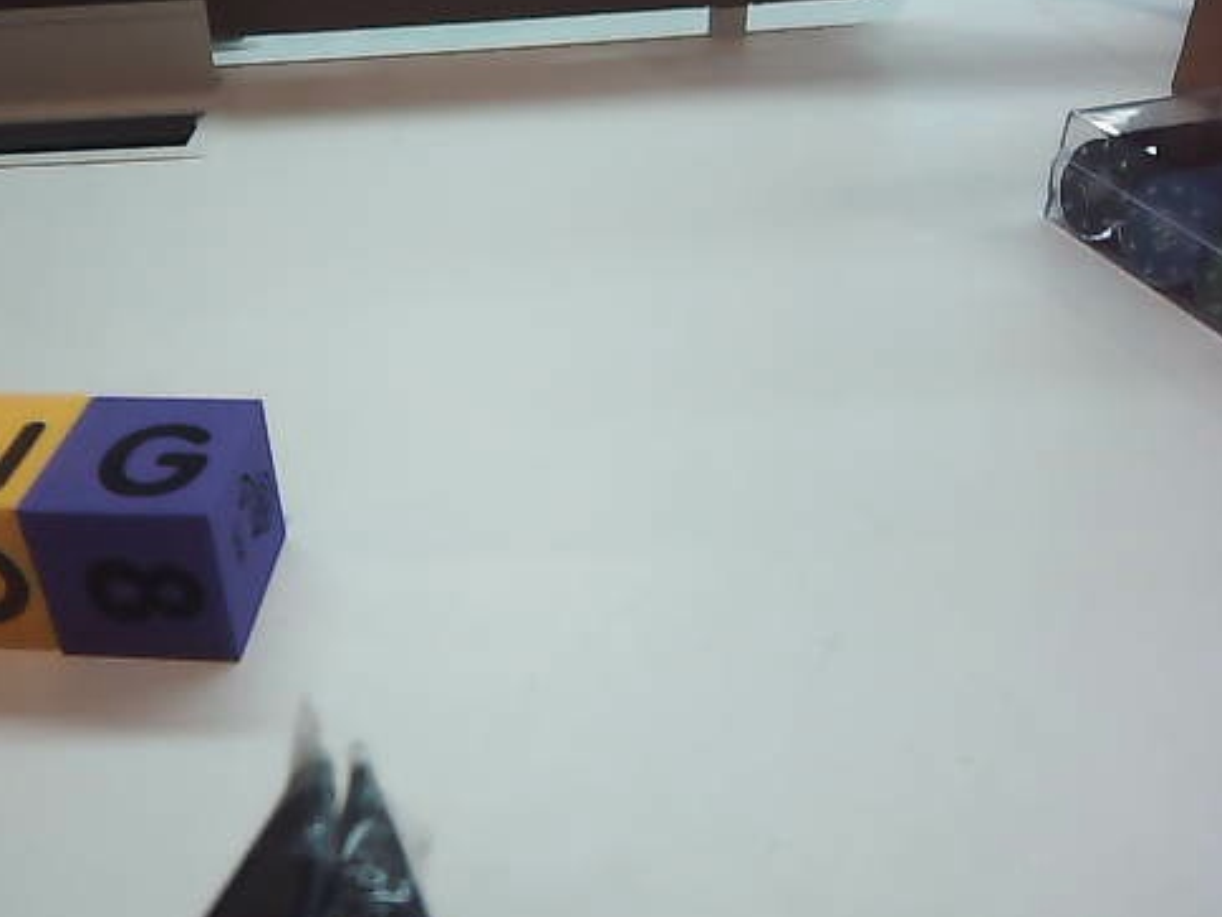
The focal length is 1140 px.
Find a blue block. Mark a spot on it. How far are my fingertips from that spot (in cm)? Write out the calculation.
Where the fingertips would meet: at (336, 792), depth ≈ 9.6 cm
Blue block: at (152, 519), depth ≈ 28.6 cm
Forward = object depth - fingertip depth = 28.6 - 9.6 = 19.0 cm
Right of the fingertips ≈ -6.4 cm
Down from the fingertips ≈ 0.6 cm
Distance = √(forward² + right² + down²) = √(19.0² + (-6.4)² + 0.6²) = 20.1 cm
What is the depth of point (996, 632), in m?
0.30
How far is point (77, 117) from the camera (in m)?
0.69
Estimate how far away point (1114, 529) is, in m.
0.33
